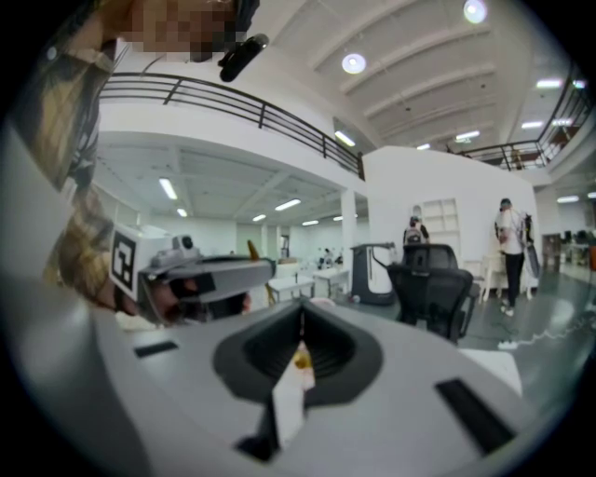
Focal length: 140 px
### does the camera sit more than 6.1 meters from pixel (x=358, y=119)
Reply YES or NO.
NO

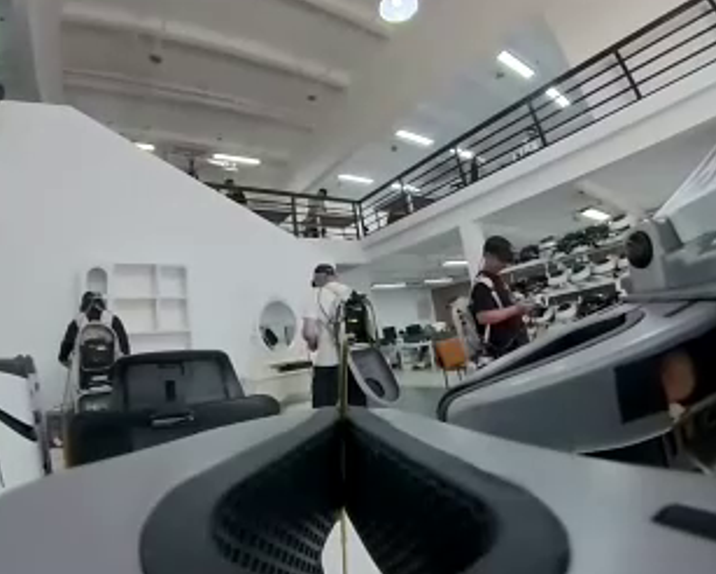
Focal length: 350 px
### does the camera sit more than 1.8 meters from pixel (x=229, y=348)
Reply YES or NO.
YES

